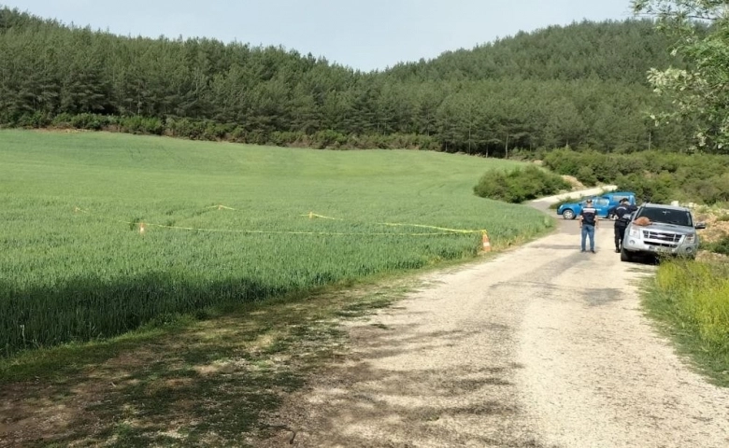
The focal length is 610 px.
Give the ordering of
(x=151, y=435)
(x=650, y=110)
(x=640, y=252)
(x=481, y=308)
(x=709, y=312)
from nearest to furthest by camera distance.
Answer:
(x=151, y=435) → (x=709, y=312) → (x=481, y=308) → (x=650, y=110) → (x=640, y=252)

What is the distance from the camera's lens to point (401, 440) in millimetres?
4422

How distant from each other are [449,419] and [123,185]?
43.2 m

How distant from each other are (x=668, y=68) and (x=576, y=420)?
1029 cm

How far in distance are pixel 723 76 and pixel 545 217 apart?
25.6 meters

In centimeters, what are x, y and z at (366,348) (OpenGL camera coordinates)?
(3, -144, -700)

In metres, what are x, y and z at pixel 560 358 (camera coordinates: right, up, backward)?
(2.17, -1.50, -6.74)

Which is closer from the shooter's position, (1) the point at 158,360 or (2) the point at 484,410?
(2) the point at 484,410

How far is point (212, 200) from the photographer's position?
3609 cm

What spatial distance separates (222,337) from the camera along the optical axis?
750 cm

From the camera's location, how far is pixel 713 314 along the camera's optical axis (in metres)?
8.01

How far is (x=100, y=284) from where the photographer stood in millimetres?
10062

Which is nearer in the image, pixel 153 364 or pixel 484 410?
pixel 484 410

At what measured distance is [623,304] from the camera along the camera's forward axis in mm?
10445

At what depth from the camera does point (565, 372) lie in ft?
20.4

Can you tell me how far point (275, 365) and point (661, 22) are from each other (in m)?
10.9

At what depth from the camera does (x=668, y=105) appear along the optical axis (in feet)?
48.6

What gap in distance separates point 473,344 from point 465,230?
16591mm

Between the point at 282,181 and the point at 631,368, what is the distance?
176 ft

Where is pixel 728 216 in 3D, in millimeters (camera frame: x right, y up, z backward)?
(16346, 357, -27312)

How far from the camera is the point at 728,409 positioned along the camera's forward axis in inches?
208

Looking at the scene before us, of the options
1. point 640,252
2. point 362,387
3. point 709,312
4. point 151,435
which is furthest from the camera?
point 640,252

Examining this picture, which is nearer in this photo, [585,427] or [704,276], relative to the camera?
[585,427]
